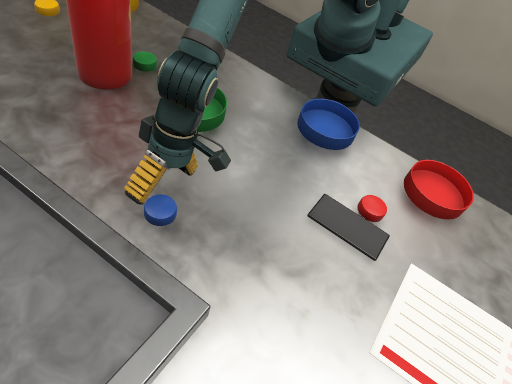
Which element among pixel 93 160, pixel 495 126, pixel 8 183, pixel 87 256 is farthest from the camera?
pixel 495 126

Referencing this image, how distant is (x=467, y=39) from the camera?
261.2cm

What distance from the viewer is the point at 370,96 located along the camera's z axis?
1048 millimetres

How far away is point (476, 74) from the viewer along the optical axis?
269.8cm

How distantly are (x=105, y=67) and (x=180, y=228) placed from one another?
1.376 feet

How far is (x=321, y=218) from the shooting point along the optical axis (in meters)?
0.801

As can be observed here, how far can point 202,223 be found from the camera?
2.439 feet

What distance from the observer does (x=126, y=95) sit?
36.51 inches

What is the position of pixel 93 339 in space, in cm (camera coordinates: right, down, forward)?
(-22.8, 20.7, 55.7)

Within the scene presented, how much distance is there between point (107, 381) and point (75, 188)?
36.6cm

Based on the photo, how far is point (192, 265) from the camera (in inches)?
26.92

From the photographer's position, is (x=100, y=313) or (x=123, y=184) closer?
(x=100, y=313)

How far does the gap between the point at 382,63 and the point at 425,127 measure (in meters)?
1.813

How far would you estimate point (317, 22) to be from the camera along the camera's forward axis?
3.478 ft

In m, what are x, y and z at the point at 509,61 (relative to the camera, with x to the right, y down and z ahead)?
(1.629, -0.838, 2.548)

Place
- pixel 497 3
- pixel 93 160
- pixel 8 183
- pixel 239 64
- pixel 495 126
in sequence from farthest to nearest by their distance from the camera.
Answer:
pixel 495 126, pixel 497 3, pixel 239 64, pixel 93 160, pixel 8 183

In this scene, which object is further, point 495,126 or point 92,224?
point 495,126

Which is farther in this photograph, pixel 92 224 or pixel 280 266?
pixel 280 266

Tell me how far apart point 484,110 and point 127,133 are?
2.749 metres

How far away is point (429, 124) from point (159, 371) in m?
2.597

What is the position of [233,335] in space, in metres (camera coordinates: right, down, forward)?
(-0.035, 0.225, 0.621)

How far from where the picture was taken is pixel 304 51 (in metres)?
1.084

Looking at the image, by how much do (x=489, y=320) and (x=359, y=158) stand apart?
430 millimetres
